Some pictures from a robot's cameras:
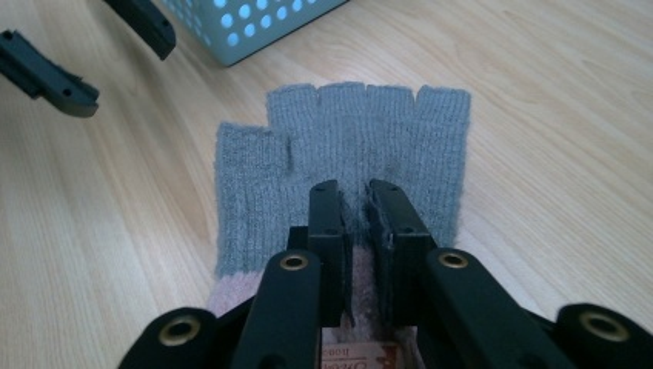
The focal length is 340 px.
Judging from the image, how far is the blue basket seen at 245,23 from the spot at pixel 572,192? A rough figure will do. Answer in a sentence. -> The blue basket seen at 245,23 and the spot at pixel 572,192 sit about 0.25 meters from each other.
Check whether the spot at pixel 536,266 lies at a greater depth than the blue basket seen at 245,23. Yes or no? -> no
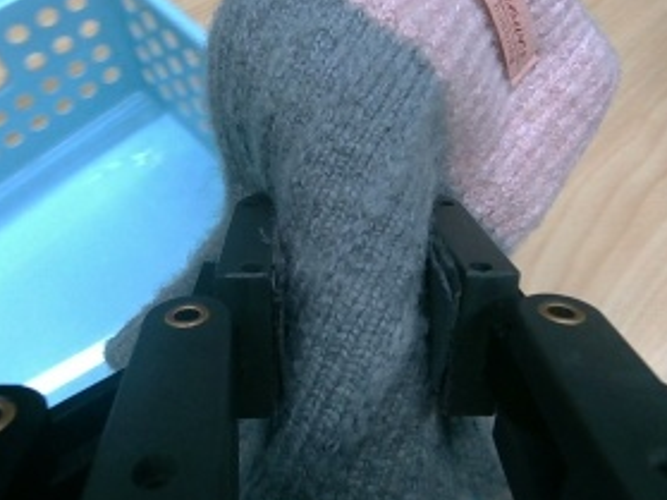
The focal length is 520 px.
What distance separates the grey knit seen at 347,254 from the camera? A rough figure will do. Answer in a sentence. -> Along the camera's viewing axis, the grey knit seen at 347,254 is 0.08 meters out.
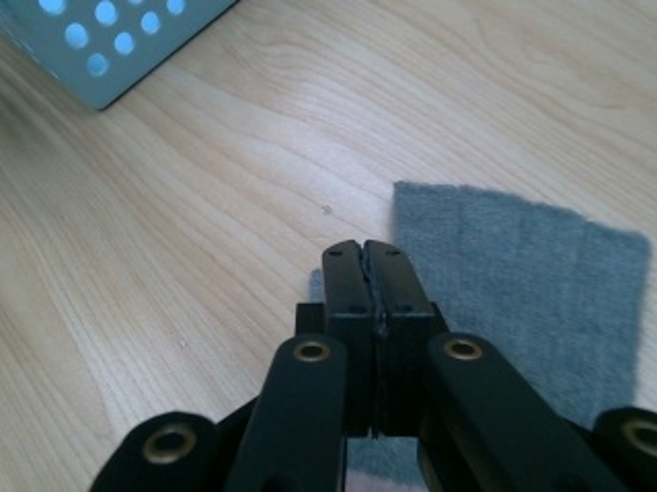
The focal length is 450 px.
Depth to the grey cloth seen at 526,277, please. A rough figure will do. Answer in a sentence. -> The estimated depth of the grey cloth seen at 526,277 from the camera is 0.16 meters.
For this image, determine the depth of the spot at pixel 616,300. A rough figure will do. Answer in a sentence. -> From the viewpoint of this photo, the spot at pixel 616,300 is 0.16 meters away.
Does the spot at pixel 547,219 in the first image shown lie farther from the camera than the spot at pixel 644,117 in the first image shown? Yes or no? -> no
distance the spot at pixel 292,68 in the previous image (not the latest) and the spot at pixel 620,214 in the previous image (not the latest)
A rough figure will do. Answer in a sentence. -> A string stretched from the spot at pixel 292,68 in the previous image (not the latest) to the spot at pixel 620,214 in the previous image (not the latest) would measure 0.26 meters.
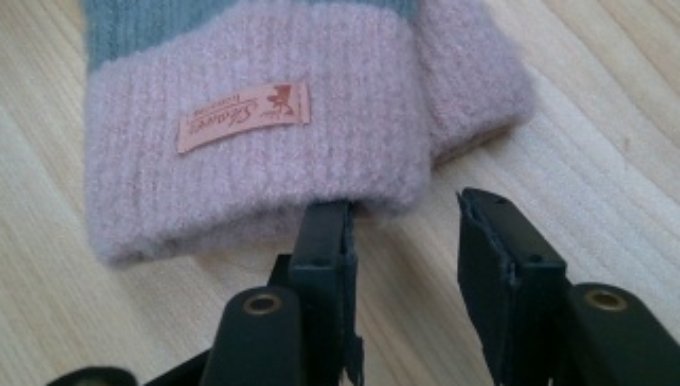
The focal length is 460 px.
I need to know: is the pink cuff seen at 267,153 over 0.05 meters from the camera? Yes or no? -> yes
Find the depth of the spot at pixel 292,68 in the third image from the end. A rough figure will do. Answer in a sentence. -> The scene depth at the spot at pixel 292,68 in the third image from the end is 0.08 meters.
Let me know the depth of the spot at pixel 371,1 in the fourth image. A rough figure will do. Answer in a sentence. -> The depth of the spot at pixel 371,1 in the fourth image is 0.12 meters.
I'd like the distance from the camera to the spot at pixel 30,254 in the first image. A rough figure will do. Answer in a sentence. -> The spot at pixel 30,254 in the first image has a depth from the camera of 0.20 meters.
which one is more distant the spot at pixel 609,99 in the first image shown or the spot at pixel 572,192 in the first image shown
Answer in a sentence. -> Out of the spot at pixel 609,99 in the first image shown and the spot at pixel 572,192 in the first image shown, the one further from the camera is the spot at pixel 609,99 in the first image shown.
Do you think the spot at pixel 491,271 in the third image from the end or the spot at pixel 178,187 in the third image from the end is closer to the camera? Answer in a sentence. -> Of the spot at pixel 491,271 in the third image from the end and the spot at pixel 178,187 in the third image from the end, the shallower in depth is the spot at pixel 491,271 in the third image from the end.
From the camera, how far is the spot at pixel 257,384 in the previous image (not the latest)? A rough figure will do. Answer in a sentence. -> Relative to the camera, the spot at pixel 257,384 in the previous image (not the latest) sits at a depth of 0.15 meters.
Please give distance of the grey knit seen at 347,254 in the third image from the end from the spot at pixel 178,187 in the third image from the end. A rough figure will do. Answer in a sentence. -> The real-world distance between the grey knit seen at 347,254 in the third image from the end and the spot at pixel 178,187 in the third image from the end is approximately 0.21 meters.
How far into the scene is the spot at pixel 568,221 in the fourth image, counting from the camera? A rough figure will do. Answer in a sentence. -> Measured from the camera, the spot at pixel 568,221 in the fourth image is 0.13 meters away.
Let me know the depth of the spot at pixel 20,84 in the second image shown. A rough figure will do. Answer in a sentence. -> From where the picture was taken, the spot at pixel 20,84 in the second image shown is about 0.23 meters away.
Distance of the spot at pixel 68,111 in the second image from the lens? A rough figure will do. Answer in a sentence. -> The estimated depth of the spot at pixel 68,111 in the second image from the camera is 0.26 meters.
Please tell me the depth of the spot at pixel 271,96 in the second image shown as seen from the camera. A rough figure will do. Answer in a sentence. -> The scene depth at the spot at pixel 271,96 in the second image shown is 0.09 meters.
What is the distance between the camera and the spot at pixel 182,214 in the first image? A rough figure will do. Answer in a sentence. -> The camera's distance to the spot at pixel 182,214 in the first image comes out to 0.21 meters.
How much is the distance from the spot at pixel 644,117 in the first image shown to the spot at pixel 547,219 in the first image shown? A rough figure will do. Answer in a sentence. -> From the spot at pixel 644,117 in the first image shown to the spot at pixel 547,219 in the first image shown it is 0.11 meters.
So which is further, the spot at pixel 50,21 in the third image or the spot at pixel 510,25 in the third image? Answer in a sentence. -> From the camera's viewpoint, the farther of the spot at pixel 50,21 in the third image and the spot at pixel 510,25 in the third image is the spot at pixel 510,25 in the third image.
